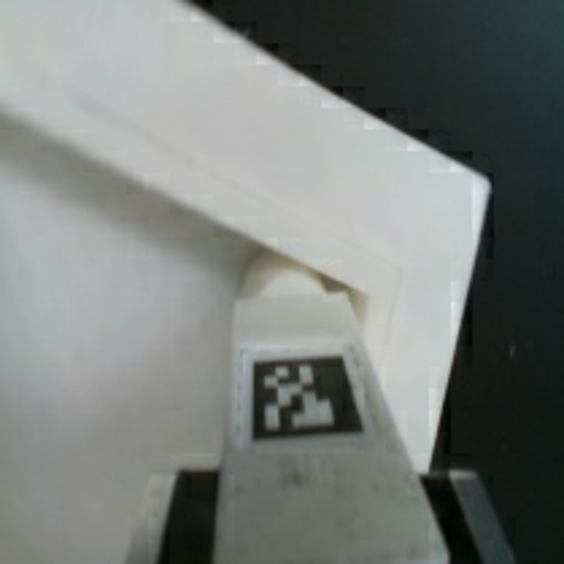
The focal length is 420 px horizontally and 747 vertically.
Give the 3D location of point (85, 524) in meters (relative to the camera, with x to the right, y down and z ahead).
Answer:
(-0.072, 0.050, 0.157)

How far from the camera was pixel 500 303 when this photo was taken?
0.159m

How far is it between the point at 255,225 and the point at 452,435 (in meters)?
0.096

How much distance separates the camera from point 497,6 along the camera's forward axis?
5.64 inches

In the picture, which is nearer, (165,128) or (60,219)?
(165,128)

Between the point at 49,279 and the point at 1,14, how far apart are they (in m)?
0.053

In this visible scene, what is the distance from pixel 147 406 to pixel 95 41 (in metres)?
0.074

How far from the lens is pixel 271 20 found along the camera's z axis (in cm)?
13.9

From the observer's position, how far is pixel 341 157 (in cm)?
11.7

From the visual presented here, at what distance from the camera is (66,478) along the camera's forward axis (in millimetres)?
154

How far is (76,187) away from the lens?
0.460 feet

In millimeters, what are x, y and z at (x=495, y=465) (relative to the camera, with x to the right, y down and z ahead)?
(83, 40, 167)

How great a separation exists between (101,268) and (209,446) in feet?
0.169

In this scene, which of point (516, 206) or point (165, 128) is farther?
point (516, 206)

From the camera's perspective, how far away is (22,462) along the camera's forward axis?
6.00 inches

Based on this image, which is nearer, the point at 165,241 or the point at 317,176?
the point at 317,176

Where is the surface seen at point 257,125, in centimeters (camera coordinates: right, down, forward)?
(-0.7, -2.4, 11.4)

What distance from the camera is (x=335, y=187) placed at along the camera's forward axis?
11.8 centimetres

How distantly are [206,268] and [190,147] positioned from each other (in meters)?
0.037

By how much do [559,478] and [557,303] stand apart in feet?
0.136

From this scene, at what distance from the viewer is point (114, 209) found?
5.60 inches
